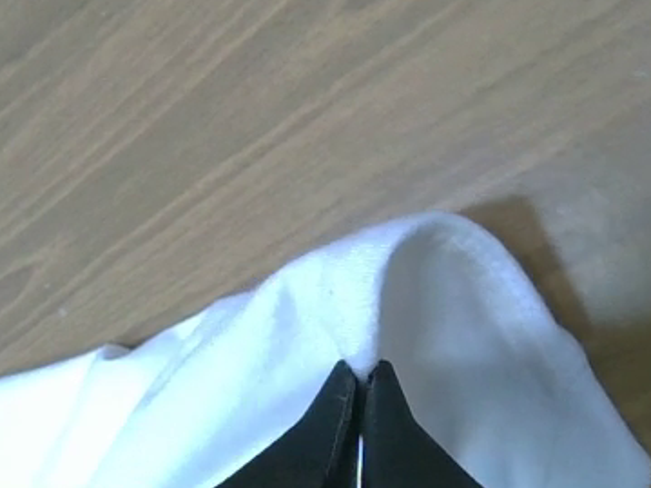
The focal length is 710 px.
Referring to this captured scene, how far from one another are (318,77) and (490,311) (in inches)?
2.87

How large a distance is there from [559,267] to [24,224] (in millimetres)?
185

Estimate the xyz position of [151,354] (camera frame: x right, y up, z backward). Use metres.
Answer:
(-0.051, -0.033, -0.213)

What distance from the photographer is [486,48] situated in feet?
0.51

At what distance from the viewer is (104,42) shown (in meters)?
0.22

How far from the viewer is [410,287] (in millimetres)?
147

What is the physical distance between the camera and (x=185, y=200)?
208 mm

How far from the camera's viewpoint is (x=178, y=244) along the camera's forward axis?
21.1 cm

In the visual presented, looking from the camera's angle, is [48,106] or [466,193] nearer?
[466,193]

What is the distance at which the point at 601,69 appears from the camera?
140 mm

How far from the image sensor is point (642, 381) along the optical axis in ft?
0.45

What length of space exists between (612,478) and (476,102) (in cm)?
8.5

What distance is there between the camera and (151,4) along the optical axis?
211mm

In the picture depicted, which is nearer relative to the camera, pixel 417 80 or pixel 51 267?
pixel 417 80

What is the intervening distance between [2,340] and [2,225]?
4.1 centimetres

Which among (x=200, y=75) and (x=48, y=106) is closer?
(x=200, y=75)

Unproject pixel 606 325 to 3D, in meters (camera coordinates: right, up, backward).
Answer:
(0.058, -0.017, -0.142)

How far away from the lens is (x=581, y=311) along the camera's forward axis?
145 millimetres

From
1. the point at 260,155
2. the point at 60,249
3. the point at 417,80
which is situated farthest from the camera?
the point at 60,249

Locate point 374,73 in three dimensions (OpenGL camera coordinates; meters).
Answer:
(0.012, 0.040, -0.170)

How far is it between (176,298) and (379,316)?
8.9 centimetres

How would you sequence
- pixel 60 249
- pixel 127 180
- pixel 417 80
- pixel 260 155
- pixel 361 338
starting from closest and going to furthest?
pixel 361 338 → pixel 417 80 → pixel 260 155 → pixel 127 180 → pixel 60 249

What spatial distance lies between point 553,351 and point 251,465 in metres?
0.08
